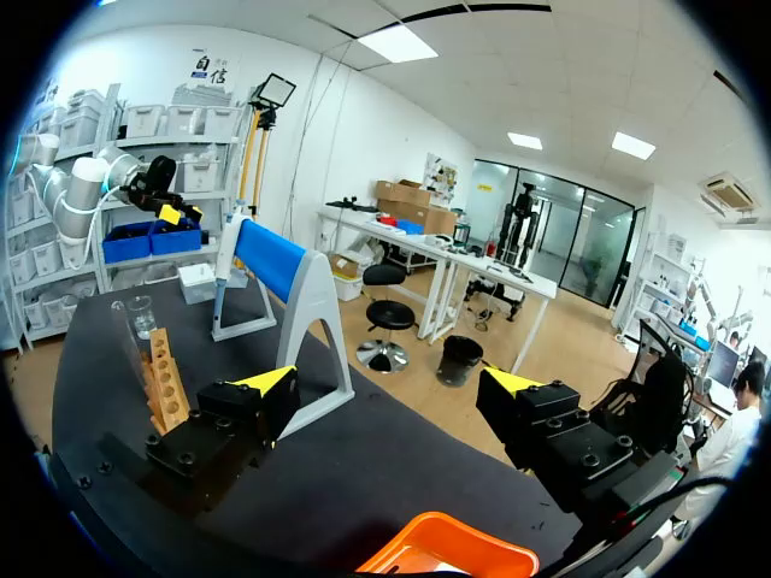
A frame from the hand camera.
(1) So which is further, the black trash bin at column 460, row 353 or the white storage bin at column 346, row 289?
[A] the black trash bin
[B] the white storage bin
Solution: B
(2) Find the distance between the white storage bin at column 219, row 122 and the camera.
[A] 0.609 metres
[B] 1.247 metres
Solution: B
